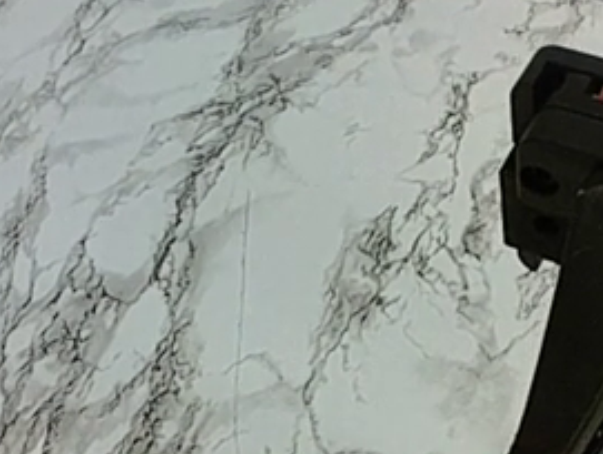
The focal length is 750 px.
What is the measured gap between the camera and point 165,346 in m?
0.385

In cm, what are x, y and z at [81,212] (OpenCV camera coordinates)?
(-13.2, -0.8, 43.8)

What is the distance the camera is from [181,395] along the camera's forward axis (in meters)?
0.368

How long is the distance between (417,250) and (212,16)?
0.257 metres

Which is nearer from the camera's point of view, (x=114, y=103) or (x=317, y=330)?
(x=317, y=330)

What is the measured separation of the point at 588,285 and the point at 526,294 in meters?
0.303

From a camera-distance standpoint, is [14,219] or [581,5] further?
[581,5]

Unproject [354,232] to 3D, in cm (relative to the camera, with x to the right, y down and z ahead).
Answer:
(3.1, 0.3, 43.0)

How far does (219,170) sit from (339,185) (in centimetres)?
7.4

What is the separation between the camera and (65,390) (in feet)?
1.206

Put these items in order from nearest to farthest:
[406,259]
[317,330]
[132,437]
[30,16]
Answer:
[132,437] < [317,330] < [406,259] < [30,16]

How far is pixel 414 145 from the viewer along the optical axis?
1.557 feet

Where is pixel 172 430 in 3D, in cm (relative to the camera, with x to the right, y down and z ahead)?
(-6.4, 9.9, 35.5)

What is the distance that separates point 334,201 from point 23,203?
0.626 ft

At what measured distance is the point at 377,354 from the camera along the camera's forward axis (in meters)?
0.383

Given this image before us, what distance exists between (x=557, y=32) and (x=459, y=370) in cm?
31.4

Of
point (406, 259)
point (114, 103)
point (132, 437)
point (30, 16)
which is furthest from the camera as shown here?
point (30, 16)

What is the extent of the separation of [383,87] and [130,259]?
0.211 metres

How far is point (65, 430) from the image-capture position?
1.160 feet

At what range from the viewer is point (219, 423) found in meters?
0.358

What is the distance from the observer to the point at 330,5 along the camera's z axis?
568 millimetres

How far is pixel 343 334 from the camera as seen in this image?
390mm
